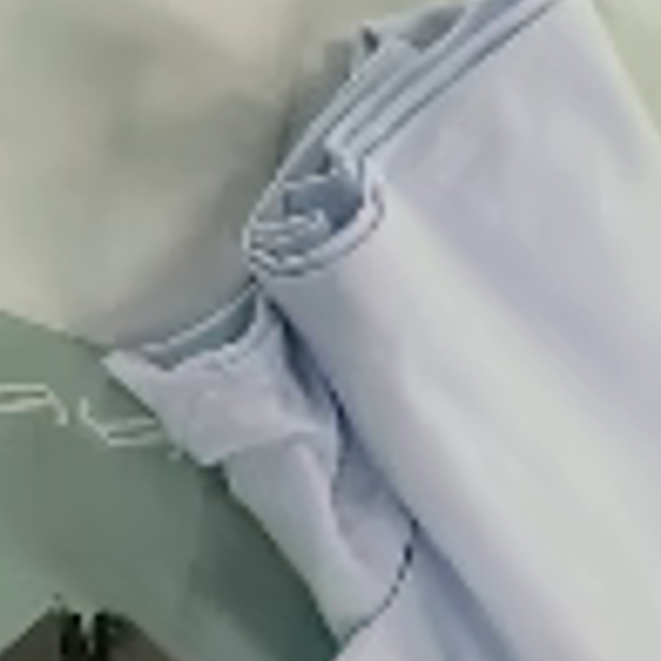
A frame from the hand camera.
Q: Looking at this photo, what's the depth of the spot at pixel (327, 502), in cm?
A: 42.2 centimetres
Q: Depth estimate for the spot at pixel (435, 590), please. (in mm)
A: 435 millimetres
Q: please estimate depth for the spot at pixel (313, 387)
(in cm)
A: 42.2 centimetres
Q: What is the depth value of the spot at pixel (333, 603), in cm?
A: 42.7 centimetres
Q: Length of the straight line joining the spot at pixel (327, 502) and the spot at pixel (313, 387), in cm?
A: 3.0 centimetres
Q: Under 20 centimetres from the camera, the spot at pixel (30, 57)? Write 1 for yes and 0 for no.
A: 0
